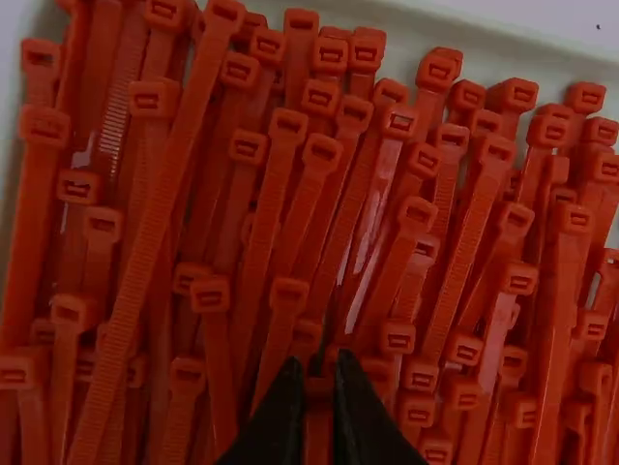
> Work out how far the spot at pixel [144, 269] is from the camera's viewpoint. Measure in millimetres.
~89 millimetres
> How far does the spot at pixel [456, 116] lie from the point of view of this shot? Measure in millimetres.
~109 millimetres
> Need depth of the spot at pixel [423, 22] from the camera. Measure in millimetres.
~105 millimetres
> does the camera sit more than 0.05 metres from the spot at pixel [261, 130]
yes
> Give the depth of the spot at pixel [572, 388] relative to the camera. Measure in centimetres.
~10.9 centimetres
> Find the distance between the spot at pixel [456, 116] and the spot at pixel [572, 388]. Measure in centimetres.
~8.6 centimetres
